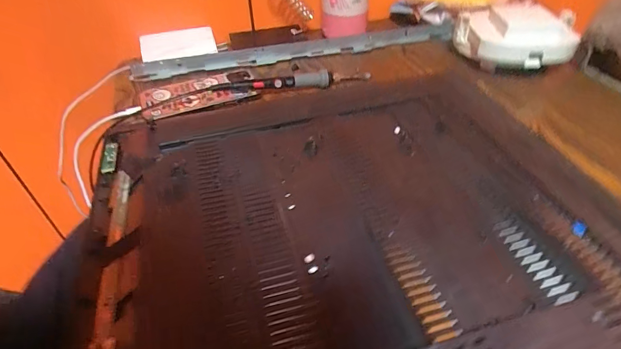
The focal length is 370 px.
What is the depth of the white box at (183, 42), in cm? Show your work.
Opposite edges: (140, 49), (214, 38)
Actual size across the line of sight ≈ 10.9 cm
Apparent size = √((214 - 140)² + (49 - 38)²) = 75 px
Distance from the camera = focal length × actual size / apparent size = 370 × 10.9 / 75 = 53.8 cm
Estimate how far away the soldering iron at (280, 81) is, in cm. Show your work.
Opposite edges: (218, 83), (369, 78)
Actual size across the line of sight ≈ 19.0 cm
Apparent size = √((369 - 218)² + (83 - 78)²) = 151 px
Distance from the camera = focal length × actual size / apparent size = 370 × 19.0 / 151 = 46.6 cm
